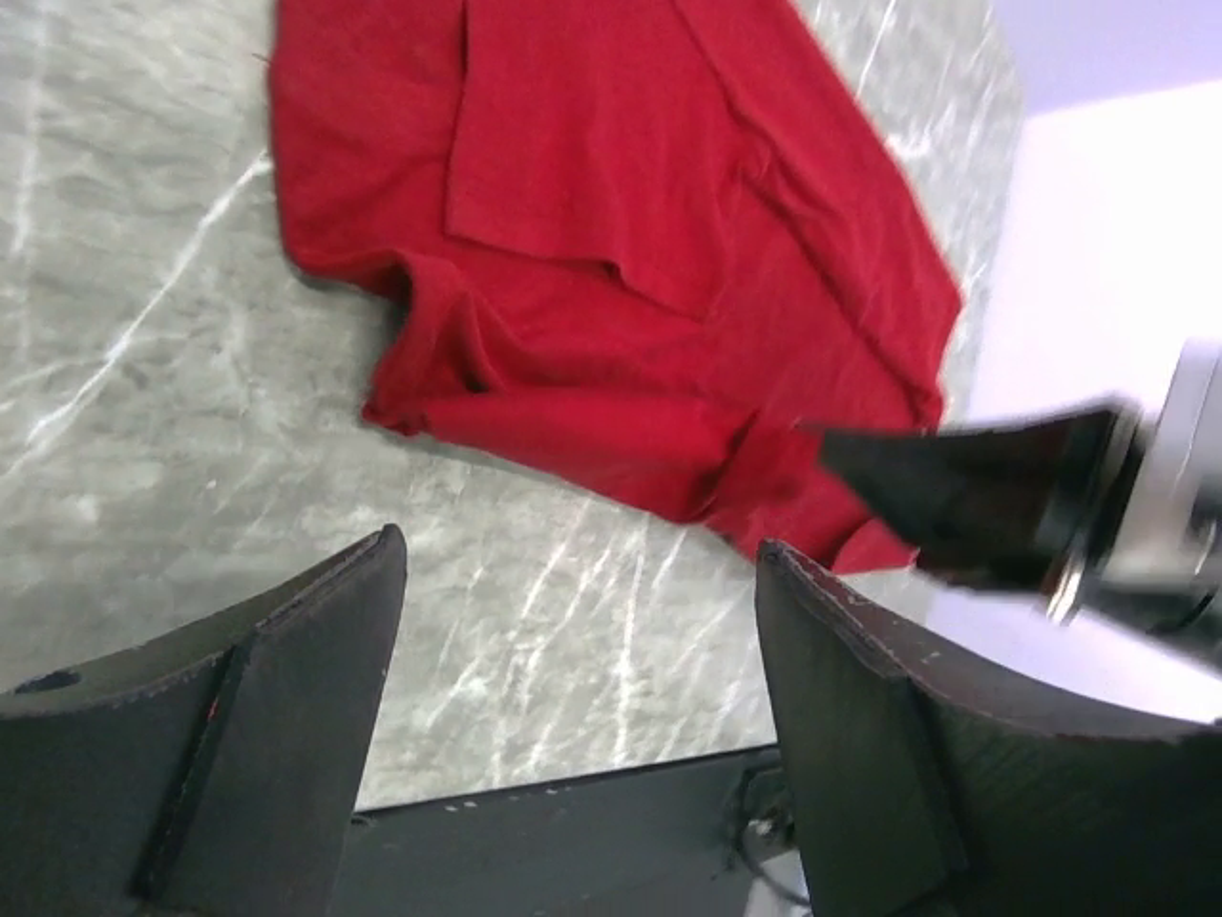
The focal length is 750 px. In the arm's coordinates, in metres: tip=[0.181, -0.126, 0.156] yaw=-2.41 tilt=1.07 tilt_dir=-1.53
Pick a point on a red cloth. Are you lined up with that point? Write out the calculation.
Red cloth: pixel (646, 230)
Going straight down, the gripper lands at: (247, 471)
Gap right in the picture ≈ 0.193 m
Gap up in the picture ≈ 0.101 m
Picture right, in the arm's axes = (cos(yaw), sin(yaw)) = (cos(-2.41), sin(-2.41)) = (-0.744, -0.668)
Picture up, in the arm's axes = (-sin(yaw), cos(yaw)) = (0.668, -0.744)
Move = gap right × picture right + gap up × picture up = 0.193 × (-0.744, -0.668) + 0.101 × (0.668, -0.744) = (-0.076, -0.204) m
Target = tip + move = (0.181, -0.126) + (-0.076, -0.204) = (0.105, -0.330) m
Distance to move = √((-0.076)² + (-0.204)²) = 0.218 m
Lined up (within 0.02 m)? 0.218 ≥ 0.02, so no
